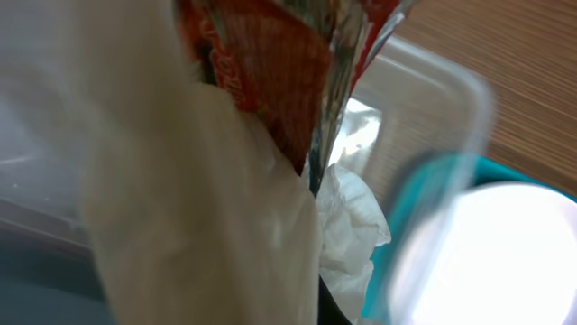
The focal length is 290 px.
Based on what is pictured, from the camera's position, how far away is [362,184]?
203 millimetres

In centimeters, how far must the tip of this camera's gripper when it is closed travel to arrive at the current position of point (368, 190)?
11.8

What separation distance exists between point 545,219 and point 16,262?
0.42m

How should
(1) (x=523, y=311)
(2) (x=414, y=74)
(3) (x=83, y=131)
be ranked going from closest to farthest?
(3) (x=83, y=131)
(2) (x=414, y=74)
(1) (x=523, y=311)

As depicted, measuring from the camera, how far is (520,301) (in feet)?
0.84

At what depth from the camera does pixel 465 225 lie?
24.2 centimetres

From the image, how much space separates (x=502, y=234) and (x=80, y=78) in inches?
13.79

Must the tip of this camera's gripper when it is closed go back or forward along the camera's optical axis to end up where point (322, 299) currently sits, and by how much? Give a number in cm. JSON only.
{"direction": "back", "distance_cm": 3.2}

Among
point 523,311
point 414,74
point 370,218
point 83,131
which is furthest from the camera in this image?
point 523,311

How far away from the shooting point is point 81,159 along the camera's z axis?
211mm

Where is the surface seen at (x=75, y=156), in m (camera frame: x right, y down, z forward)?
(-0.156, -0.005, 0.211)

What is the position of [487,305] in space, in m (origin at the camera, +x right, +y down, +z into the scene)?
(0.174, 0.125, 0.255)

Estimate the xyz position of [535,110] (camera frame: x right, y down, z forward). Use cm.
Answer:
(20.4, -4.4, 24.0)

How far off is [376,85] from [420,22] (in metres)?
0.06

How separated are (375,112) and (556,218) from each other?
175 mm

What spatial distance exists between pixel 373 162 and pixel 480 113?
0.320 feet

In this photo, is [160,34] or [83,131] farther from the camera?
[83,131]

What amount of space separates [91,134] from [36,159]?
1.81 inches

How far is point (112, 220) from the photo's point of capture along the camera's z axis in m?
0.21

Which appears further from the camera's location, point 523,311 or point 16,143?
point 523,311

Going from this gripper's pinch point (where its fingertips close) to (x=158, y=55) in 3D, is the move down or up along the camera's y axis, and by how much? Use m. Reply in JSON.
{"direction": "up", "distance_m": 0.104}

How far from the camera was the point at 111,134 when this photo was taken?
20.7 centimetres

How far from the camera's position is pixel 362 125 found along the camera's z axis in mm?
232

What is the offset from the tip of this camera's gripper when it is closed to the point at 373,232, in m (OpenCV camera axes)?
(0.051, 0.007, 0.078)

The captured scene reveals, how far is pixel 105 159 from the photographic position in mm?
209

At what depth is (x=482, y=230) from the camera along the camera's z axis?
243 millimetres

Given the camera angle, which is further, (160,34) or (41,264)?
(41,264)
